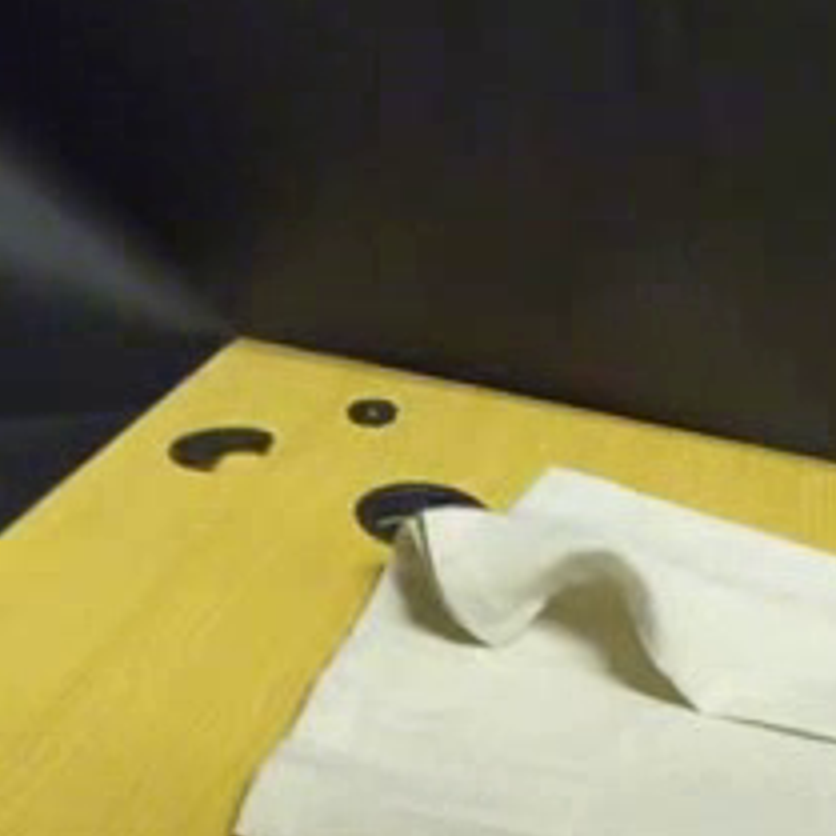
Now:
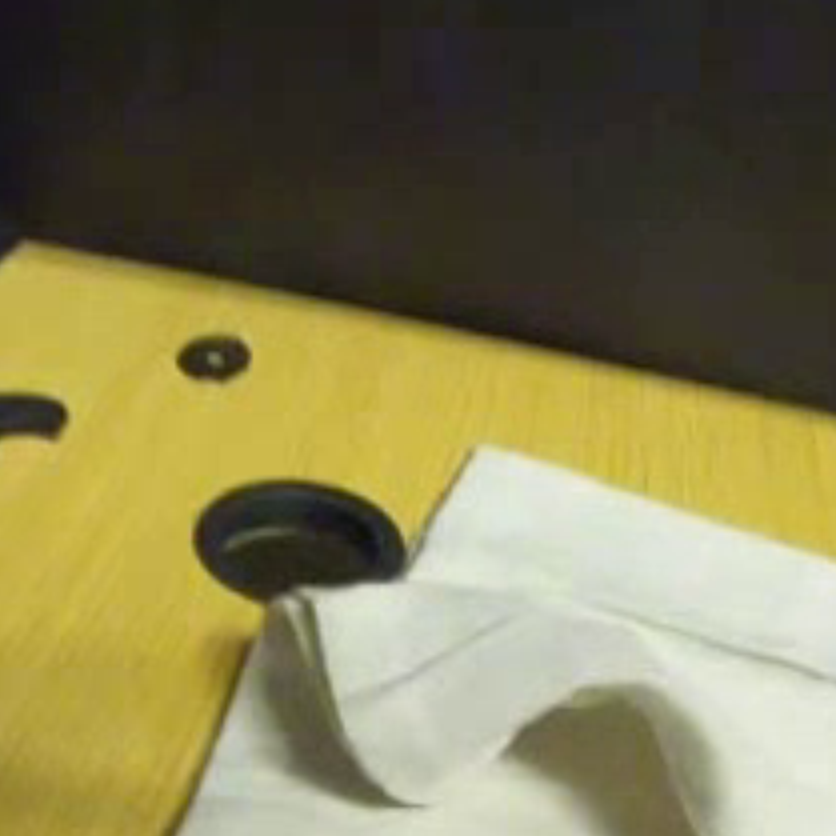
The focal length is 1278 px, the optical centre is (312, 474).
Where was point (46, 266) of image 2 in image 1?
[254, 353]
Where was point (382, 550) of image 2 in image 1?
[475, 508]
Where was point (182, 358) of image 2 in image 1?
[349, 411]
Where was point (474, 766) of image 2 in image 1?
[526, 615]
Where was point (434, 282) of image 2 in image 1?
[520, 360]
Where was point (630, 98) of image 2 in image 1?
[636, 230]
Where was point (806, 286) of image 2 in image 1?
[772, 356]
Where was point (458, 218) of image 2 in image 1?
[532, 315]
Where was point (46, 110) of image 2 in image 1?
[254, 241]
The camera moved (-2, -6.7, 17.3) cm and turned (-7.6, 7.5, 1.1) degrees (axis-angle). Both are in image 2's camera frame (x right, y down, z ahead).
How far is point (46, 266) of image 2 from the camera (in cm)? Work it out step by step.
In image 1: (254, 353)
Lens distortion: too large to triangulate
Depth by eye ~ 42.9 cm
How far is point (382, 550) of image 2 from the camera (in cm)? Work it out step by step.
In image 1: (475, 508)
Lens distortion: too large to triangulate
Depth by eye ~ 32.2 cm
